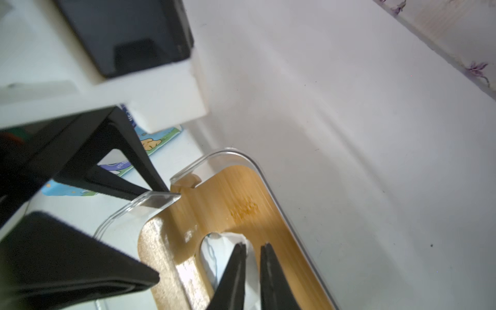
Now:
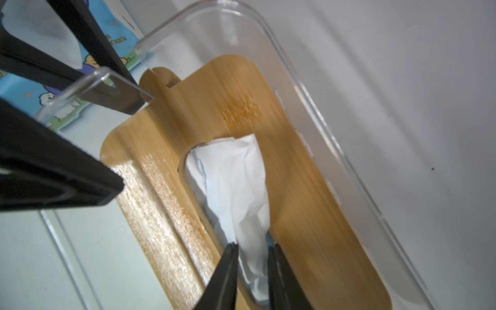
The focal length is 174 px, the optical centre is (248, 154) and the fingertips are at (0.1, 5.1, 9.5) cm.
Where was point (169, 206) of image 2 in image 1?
[188, 287]
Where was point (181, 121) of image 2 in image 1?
[199, 214]
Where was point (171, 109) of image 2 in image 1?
[192, 204]
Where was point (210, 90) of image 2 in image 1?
[221, 192]
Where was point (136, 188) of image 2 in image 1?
[165, 271]
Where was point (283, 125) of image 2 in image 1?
[276, 220]
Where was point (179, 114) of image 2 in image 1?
[200, 208]
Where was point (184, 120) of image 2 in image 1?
[201, 213]
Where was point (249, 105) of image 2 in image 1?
[251, 204]
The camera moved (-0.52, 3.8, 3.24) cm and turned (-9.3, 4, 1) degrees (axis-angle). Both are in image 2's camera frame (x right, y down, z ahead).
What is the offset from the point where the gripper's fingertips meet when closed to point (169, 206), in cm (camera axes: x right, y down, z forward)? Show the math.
Match in image 1: (188, 287)
Lens distortion: small, but non-square pixels can throw off triangulation
Estimated depth ≈ 9.7 cm
Right of the camera ≈ -4.4 cm
Down from the camera ≈ 2.7 cm
Offset = (right, down, depth) − fingertips = (-4.4, 2.7, 9.7) − (0.1, 5.1, 9.5) = (-4.5, -2.4, 0.2) cm
Would the fingertips close on that exact spot? no
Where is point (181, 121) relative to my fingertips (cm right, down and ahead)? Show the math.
Match in image 1: (199, 214)
Lens distortion: small, but non-square pixels can throw off triangulation
Estimated depth ≈ 10.4 cm
Right of the camera ≈ -4.0 cm
Down from the camera ≈ -1.8 cm
Offset = (right, down, depth) − fingertips = (-4.0, -1.8, 10.4) − (0.1, 5.1, 9.5) = (-4.1, -6.9, 0.9) cm
Would the fingertips close on that exact spot? no
